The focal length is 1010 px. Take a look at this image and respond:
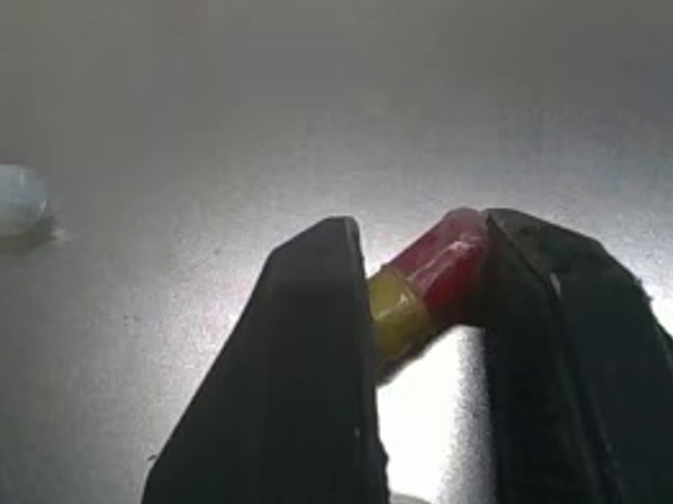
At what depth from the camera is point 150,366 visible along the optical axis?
0.11 metres

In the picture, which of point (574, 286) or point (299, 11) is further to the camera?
point (299, 11)

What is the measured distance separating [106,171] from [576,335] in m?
0.06

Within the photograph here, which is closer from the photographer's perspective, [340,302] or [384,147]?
[340,302]

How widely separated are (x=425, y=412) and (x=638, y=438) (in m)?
0.04

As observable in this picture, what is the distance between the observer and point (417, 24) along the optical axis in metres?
0.12

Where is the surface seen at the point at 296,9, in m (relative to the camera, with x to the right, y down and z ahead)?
(-0.005, -0.030, 0.122)

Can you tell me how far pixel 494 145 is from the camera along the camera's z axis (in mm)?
115

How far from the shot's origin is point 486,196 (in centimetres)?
11.2

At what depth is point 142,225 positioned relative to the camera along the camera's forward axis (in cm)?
11.2

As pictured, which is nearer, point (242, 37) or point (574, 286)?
point (574, 286)

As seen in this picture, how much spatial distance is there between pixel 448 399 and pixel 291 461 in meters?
0.04

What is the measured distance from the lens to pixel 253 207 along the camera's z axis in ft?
0.37

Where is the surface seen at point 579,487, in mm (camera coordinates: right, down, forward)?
(16, 15, 67)

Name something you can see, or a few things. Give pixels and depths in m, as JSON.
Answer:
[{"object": "red-yellow capsule", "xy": [437, 263], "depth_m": 0.097}]

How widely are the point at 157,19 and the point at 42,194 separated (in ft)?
0.09

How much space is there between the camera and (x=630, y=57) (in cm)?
11.9

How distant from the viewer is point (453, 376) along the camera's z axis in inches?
4.09
